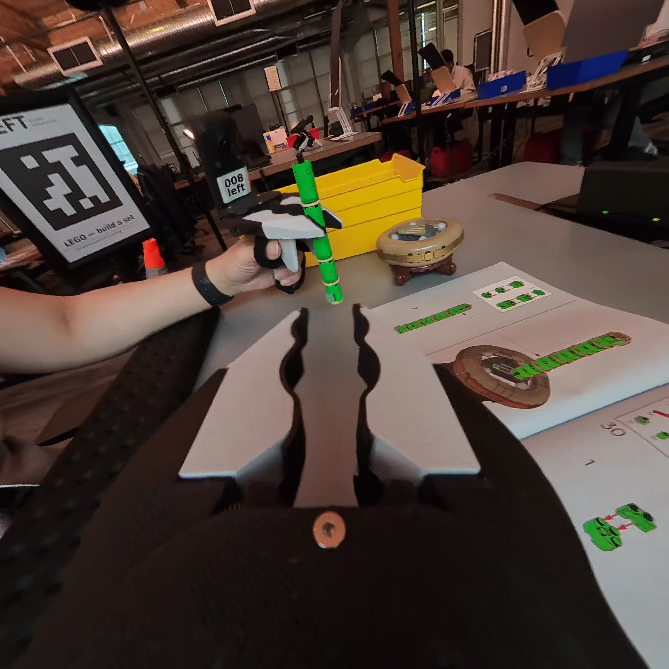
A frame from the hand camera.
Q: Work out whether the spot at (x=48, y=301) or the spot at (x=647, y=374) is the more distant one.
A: the spot at (x=48, y=301)
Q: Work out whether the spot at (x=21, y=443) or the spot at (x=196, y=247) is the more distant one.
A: the spot at (x=196, y=247)
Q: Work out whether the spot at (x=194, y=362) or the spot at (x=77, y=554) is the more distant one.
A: the spot at (x=194, y=362)
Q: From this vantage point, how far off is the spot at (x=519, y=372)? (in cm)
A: 20.1 cm
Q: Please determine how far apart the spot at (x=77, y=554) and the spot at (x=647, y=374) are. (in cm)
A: 27.3 cm
